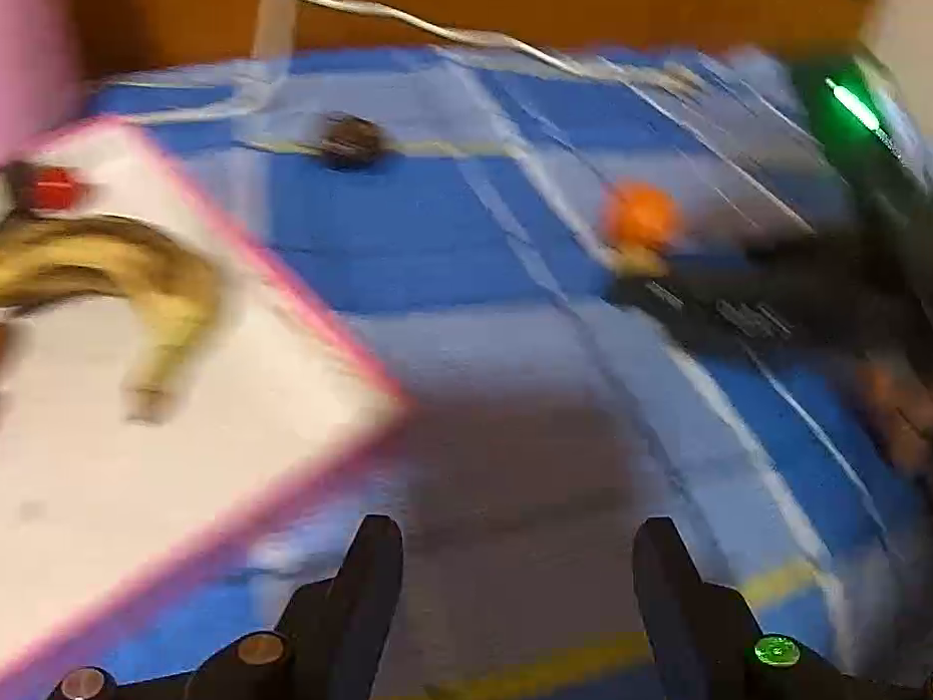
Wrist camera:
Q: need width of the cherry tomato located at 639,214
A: 39 mm
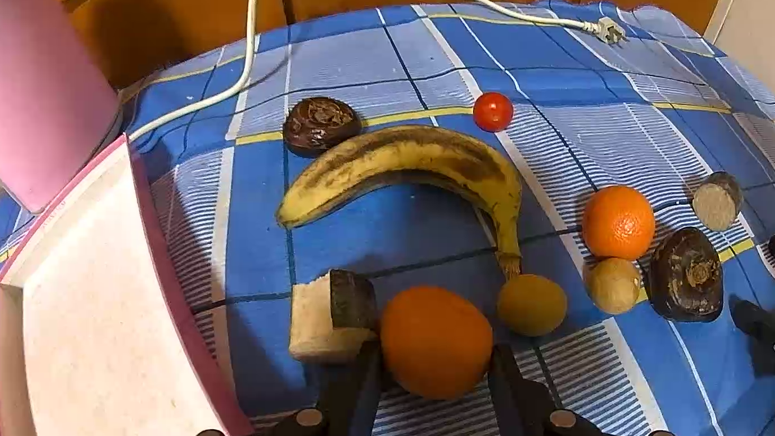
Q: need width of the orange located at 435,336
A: 36 mm
